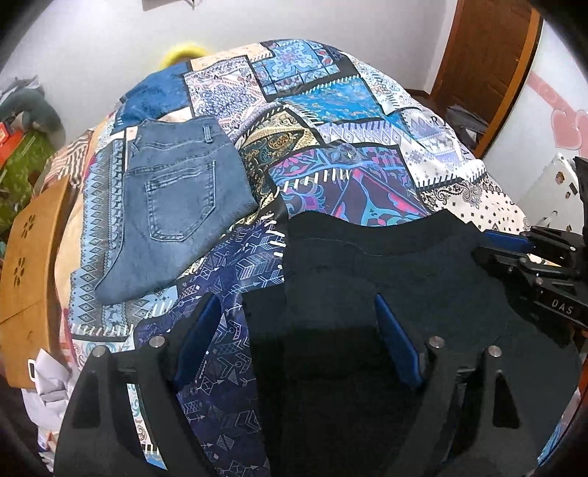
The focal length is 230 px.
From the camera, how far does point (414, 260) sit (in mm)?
148

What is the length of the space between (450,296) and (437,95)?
2.427 metres

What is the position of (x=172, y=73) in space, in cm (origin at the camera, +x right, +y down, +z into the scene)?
(-32.1, -42.6, 40.7)

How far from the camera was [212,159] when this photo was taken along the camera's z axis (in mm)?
328

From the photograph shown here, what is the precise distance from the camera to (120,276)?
22.3 centimetres

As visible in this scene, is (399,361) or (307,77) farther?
(307,77)

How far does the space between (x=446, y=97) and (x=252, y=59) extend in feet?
6.828

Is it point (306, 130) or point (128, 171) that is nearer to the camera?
point (306, 130)

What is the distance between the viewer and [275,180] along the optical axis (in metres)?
0.219

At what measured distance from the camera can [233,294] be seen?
159mm

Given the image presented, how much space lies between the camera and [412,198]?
0.813ft

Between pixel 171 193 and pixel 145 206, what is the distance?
0.046 meters

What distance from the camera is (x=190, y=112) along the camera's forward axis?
1.304 ft

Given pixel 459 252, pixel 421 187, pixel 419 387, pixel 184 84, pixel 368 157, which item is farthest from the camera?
pixel 184 84

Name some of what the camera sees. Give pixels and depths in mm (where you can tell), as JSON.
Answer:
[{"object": "bed", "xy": [367, 121], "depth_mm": 278}, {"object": "black pants", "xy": [385, 264]}]

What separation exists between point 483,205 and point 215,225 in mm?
390

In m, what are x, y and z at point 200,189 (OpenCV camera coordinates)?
(-0.132, -0.066, 0.292)

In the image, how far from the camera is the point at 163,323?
7.43 inches
